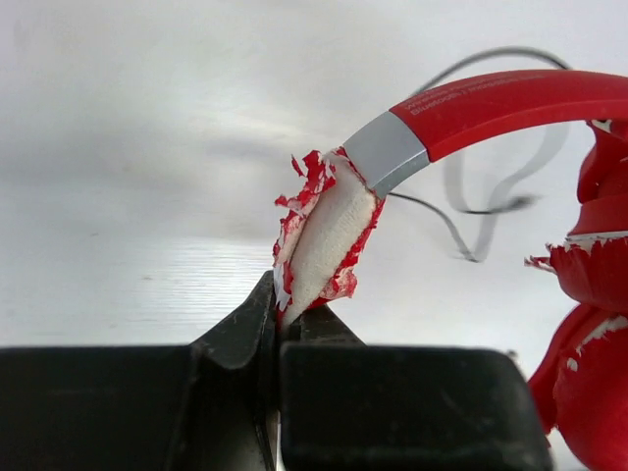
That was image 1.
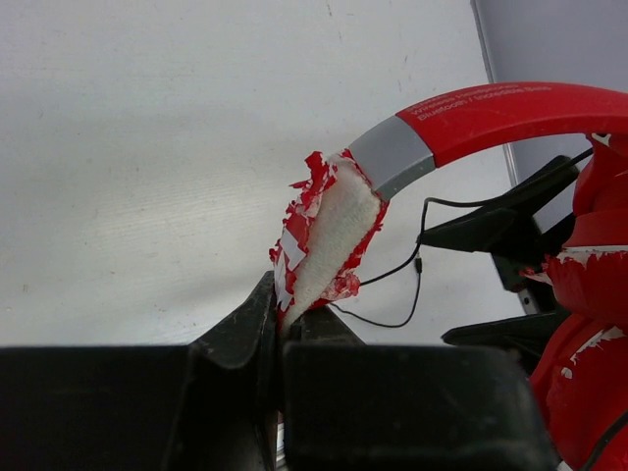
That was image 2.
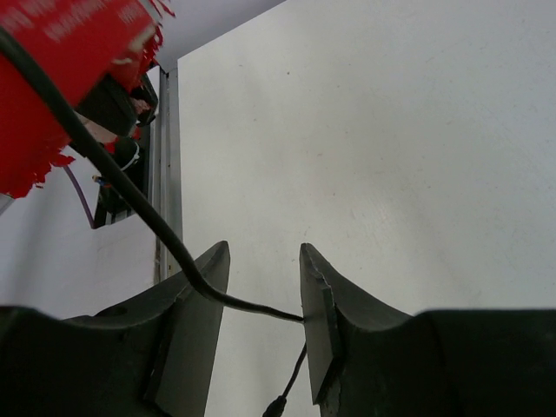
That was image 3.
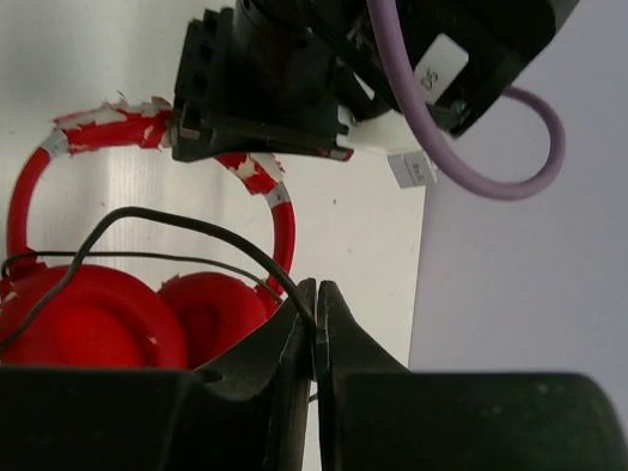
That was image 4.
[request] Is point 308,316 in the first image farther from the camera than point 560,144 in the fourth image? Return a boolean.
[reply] False
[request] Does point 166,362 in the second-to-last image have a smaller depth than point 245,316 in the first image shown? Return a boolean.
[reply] True
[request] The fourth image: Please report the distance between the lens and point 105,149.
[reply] 379 millimetres.
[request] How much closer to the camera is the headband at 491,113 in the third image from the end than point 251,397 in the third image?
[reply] 219 millimetres.
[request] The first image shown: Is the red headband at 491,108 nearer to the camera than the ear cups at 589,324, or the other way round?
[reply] The red headband.
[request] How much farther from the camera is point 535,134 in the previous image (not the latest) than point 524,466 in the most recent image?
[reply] 304 millimetres.
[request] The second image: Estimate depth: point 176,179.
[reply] 382 millimetres.
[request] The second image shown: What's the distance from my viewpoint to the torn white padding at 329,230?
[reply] 87 millimetres.
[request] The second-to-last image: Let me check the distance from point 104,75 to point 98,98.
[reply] 12 millimetres.
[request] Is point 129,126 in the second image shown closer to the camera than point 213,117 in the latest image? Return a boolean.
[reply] False
